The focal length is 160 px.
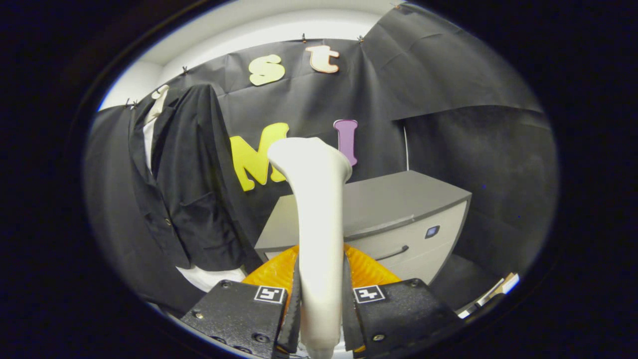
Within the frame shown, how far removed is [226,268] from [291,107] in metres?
0.803

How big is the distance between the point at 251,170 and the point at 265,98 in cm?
42.4

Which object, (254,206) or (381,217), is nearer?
(381,217)

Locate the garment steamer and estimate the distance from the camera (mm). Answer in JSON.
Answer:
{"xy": [319, 234], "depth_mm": 117}

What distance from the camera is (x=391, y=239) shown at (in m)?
0.302

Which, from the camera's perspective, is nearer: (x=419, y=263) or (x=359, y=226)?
(x=359, y=226)

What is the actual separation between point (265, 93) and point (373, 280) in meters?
0.885

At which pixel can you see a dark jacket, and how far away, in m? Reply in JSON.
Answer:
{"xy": [187, 184], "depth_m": 0.281}

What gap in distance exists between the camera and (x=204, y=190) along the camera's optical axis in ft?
0.978

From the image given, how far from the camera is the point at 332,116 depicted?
2.484ft

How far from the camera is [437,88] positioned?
0.376 m

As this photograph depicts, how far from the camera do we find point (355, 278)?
82 mm

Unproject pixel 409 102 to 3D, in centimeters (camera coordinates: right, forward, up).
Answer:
(39.2, 56.6, 41.3)

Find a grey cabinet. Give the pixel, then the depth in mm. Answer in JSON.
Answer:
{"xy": [379, 214], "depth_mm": 337}

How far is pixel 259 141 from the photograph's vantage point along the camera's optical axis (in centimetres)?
70.3

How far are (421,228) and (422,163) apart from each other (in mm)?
547

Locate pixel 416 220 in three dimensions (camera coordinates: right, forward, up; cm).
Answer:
(20.1, 29.5, -9.7)

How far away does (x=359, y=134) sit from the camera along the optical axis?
812 millimetres

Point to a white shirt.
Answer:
[149, 134]

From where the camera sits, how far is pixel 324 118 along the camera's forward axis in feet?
2.478

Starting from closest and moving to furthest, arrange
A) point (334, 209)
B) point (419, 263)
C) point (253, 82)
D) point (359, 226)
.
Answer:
1. point (334, 209)
2. point (359, 226)
3. point (419, 263)
4. point (253, 82)
